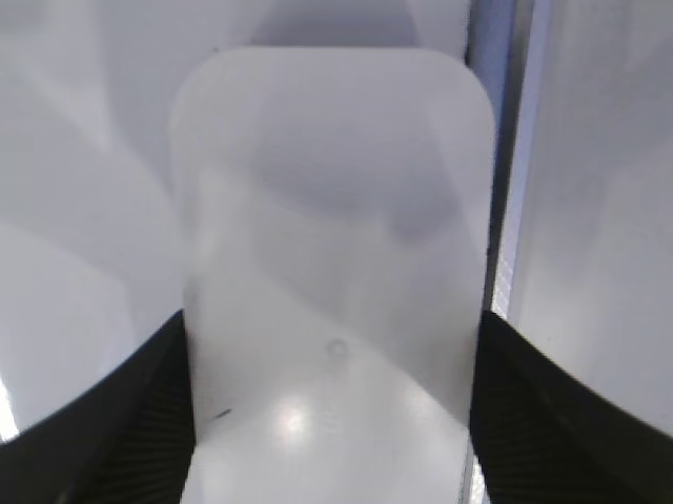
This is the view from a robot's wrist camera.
From where this photo was taken, how far away is point 230,321? A rough figure will do.

4 inches

Can you tell how far point 445,179 is from the camera? A rough figure will do.

4 inches

I'd like to know how much farther point 593,321 is than point 437,29 from where the camera is. A rough figure will do.

2 inches

Between point 646,329 and point 300,426, which is further from where the shot was taken?

Point 646,329

